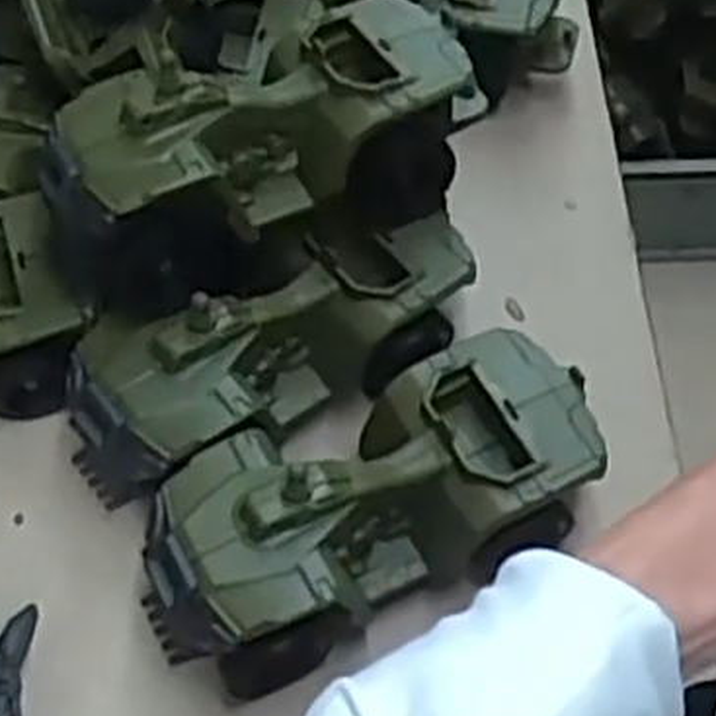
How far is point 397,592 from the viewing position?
0.539m

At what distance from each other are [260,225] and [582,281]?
0.184 meters

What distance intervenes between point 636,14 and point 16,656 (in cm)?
103.9

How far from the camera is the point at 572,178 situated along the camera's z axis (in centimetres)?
68.5

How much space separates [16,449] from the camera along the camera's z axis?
577mm

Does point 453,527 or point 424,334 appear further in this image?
point 424,334

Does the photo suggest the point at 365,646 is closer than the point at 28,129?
Yes

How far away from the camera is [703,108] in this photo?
138.3cm

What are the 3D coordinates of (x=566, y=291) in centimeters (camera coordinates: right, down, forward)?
(10.2, -3.3, 64.4)

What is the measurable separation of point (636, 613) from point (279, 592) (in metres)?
0.178

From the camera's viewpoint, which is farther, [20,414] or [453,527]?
[20,414]

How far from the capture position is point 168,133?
514 mm

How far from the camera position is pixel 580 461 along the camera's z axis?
0.518 metres

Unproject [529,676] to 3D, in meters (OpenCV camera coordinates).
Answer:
(0.042, 0.077, 0.325)

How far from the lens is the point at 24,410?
585mm

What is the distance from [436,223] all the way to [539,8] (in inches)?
6.32

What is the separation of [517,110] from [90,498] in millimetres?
317

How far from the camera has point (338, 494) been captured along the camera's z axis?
0.495 meters

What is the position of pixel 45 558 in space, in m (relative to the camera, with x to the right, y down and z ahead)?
(-0.132, 0.085, 0.556)

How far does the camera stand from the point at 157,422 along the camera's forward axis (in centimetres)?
52.3

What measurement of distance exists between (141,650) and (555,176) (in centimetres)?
32.4
